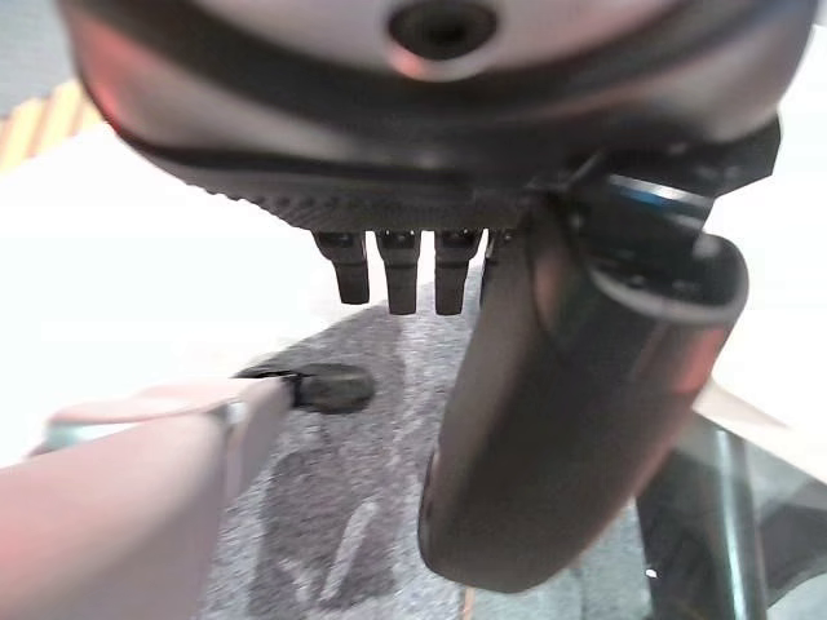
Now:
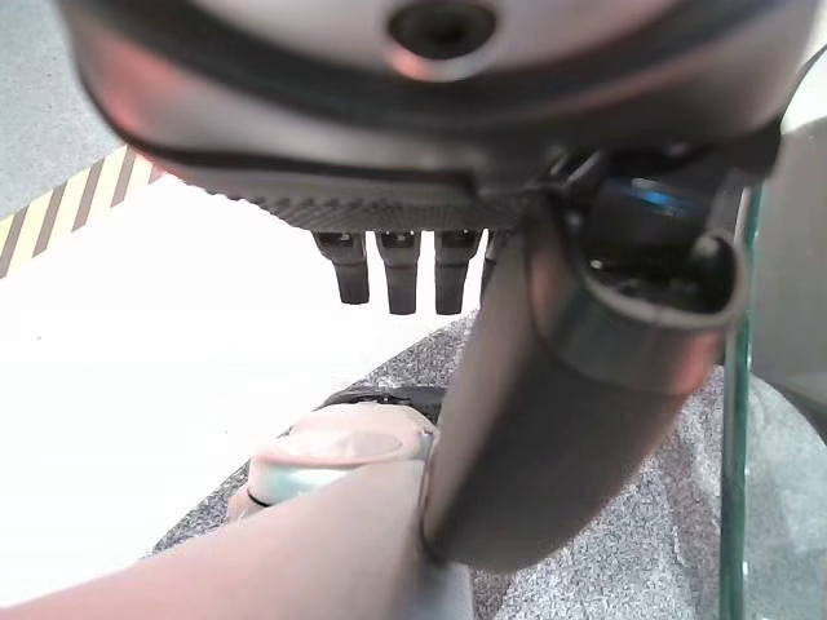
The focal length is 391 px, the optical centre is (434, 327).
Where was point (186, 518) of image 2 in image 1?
hidden
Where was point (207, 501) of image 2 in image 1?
hidden
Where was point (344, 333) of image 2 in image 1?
[230, 336]
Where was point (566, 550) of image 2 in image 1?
hidden
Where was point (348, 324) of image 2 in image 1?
[235, 327]
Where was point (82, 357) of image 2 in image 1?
out of view
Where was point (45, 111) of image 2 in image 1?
out of view
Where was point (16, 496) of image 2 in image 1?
out of view
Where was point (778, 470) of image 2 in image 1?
hidden
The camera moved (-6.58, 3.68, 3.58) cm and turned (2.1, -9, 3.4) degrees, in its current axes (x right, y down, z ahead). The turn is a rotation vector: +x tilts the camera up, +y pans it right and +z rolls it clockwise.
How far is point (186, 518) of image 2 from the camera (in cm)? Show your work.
In image 1: hidden, so can't triangulate
Depth ≈ 46.6 cm
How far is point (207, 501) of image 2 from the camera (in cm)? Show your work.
In image 1: hidden, so can't triangulate
Depth ≈ 47.1 cm
